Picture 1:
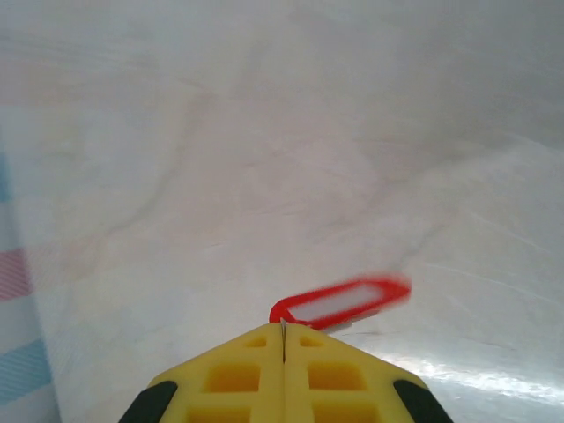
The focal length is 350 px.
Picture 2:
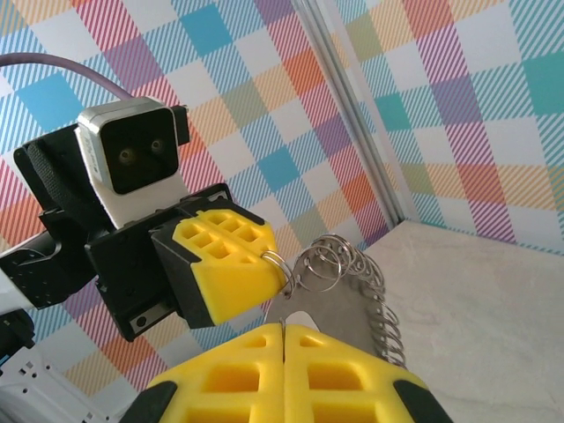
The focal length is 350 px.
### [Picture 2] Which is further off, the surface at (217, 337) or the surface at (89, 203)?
The surface at (217, 337)

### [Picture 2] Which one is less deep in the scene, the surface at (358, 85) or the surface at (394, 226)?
The surface at (358, 85)

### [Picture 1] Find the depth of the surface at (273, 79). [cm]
About 20.2 cm

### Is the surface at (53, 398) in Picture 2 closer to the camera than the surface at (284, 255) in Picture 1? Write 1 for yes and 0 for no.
0

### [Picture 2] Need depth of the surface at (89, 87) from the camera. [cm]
About 68.7 cm

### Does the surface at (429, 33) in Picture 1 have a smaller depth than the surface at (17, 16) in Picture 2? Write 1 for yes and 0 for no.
1

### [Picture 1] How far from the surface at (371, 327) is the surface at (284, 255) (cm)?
About 6.6 cm

